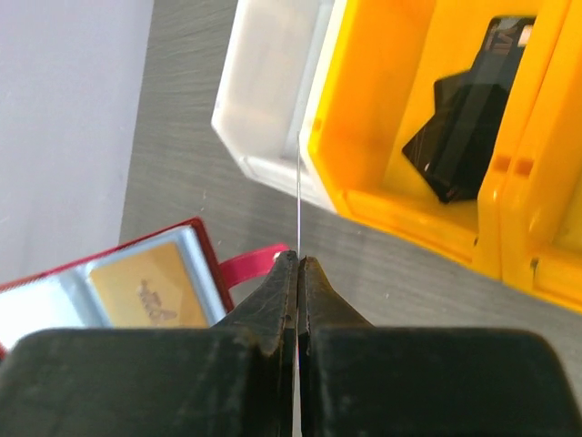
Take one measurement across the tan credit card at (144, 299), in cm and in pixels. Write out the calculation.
Real size ≈ 5.5 cm
Endpoints: (106, 313), (190, 283)
Apparent size = sqrt((190 - 106)^2 + (313 - 283)^2) = 89 px
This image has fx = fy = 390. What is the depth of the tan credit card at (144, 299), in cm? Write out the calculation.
Depth = focal length * real size / apparent size = 390 * 5.5 / 89 = 24.1 cm
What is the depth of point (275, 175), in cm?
32.8
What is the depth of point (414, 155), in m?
0.278
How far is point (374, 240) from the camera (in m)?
0.304
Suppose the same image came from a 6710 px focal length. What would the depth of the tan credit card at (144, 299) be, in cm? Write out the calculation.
Depth = focal length * real size / apparent size = 6710 * 5.5 / 89 = 414.7 cm
